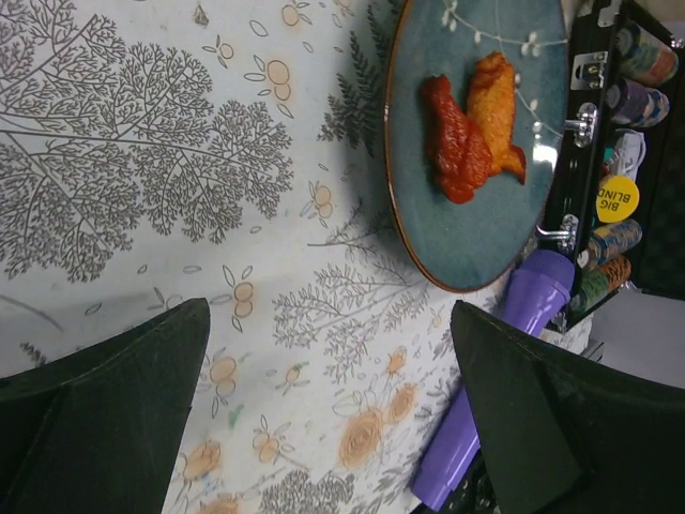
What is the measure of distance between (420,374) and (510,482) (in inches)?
8.30

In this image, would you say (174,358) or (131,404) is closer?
(131,404)

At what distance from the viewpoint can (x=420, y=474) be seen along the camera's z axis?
328mm

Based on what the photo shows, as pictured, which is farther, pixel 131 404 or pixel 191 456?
pixel 191 456

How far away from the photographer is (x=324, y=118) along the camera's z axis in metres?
0.199

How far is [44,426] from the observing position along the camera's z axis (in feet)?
0.213

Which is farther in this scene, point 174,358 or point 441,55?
point 441,55

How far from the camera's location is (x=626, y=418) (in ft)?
0.200

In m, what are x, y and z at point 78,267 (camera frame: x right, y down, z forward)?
(-0.087, 0.002, 0.141)

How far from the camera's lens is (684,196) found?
495 millimetres

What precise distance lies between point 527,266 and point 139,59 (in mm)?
331

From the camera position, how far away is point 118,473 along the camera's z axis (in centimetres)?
8.7

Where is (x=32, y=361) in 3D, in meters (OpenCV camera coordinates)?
(-0.100, 0.033, 0.138)

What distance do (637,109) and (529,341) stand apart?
40.3cm

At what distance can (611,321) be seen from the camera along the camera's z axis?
651 millimetres

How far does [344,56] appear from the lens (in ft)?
0.651

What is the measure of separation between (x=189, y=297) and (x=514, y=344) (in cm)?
12.4

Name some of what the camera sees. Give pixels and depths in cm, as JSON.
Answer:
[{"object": "plate", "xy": [460, 241], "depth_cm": 27.9}]
